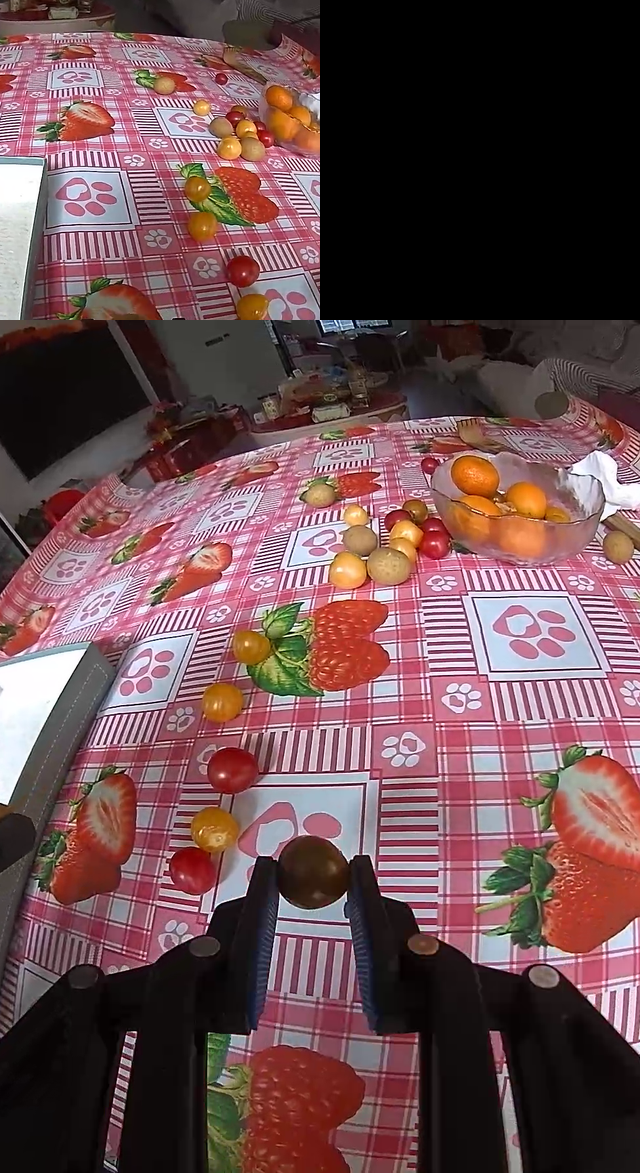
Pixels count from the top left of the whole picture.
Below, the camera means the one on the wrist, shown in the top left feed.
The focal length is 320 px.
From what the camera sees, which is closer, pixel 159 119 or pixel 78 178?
pixel 78 178

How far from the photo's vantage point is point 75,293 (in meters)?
0.18

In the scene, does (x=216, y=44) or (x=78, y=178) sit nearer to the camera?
(x=78, y=178)

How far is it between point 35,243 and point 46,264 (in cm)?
2.4

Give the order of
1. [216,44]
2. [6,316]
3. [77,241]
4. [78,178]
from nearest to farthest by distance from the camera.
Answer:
[6,316]
[77,241]
[78,178]
[216,44]

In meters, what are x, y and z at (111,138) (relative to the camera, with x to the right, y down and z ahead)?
(-0.048, -0.023, 0.327)

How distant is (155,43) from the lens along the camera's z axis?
634mm

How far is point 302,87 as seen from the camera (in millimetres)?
605

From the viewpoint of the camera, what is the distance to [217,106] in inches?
17.11

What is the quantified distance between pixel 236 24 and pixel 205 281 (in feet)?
4.87

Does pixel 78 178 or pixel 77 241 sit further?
pixel 78 178

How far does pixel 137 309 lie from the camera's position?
0.593 ft

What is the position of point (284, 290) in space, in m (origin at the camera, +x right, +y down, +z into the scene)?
(0.093, 0.090, 0.212)

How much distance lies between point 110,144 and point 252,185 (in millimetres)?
142

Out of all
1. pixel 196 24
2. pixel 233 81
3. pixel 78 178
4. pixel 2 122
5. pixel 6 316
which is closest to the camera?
pixel 6 316

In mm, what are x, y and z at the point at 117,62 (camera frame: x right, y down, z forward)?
(-66, -162, 515)

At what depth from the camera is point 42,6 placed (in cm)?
161.2

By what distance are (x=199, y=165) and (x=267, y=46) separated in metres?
1.26

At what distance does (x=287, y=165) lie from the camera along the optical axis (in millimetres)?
351

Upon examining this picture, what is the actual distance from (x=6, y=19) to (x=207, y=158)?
1745mm

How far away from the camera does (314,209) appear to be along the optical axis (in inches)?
11.63

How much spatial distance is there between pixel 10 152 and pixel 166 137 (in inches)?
6.27

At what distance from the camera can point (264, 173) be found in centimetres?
32.5
